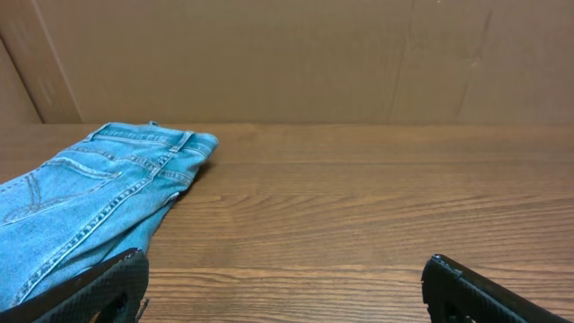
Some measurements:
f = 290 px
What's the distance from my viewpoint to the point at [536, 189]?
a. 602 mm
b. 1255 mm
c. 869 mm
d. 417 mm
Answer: d
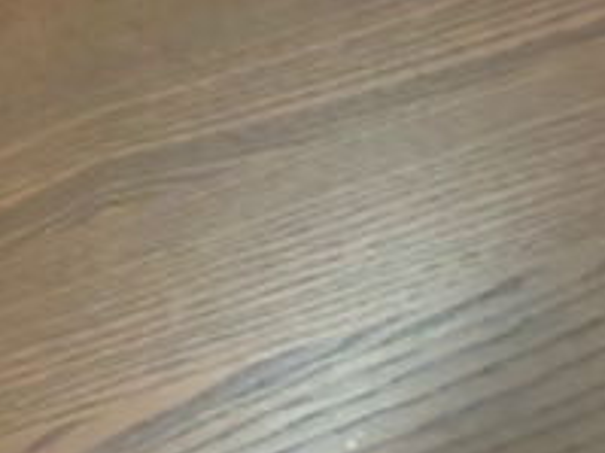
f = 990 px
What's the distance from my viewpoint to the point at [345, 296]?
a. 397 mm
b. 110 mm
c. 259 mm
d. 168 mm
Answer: a
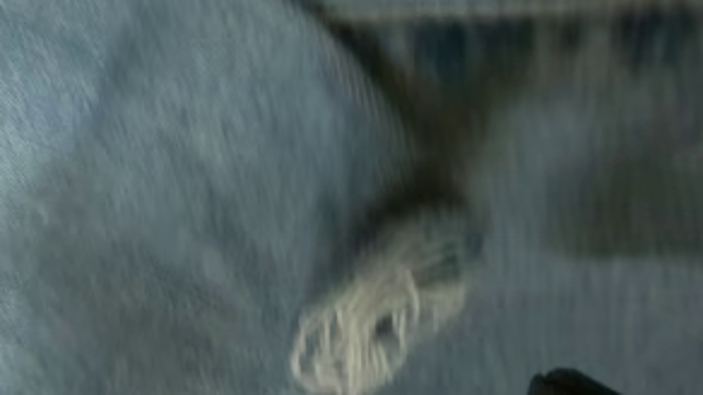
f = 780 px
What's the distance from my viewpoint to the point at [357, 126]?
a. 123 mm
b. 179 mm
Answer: a
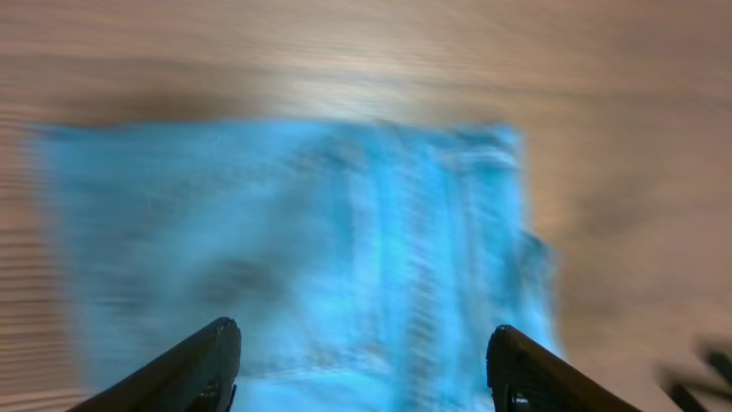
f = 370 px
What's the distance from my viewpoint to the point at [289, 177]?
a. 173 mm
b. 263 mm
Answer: b
